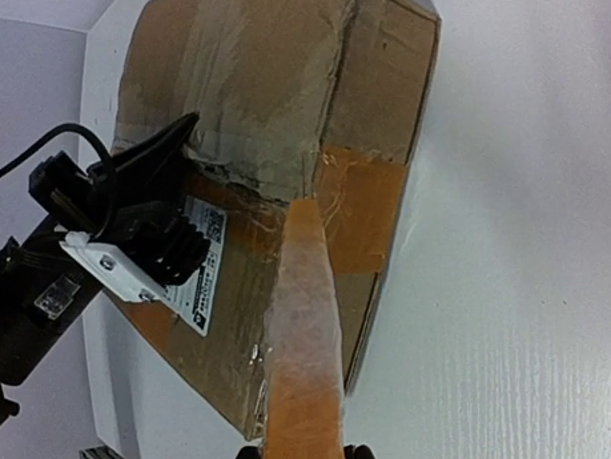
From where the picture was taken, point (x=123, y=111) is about 14 inches away.
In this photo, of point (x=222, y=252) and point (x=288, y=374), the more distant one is point (x=222, y=252).
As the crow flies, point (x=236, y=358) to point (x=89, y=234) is 4 inches.
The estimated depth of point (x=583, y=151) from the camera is 7 inches.
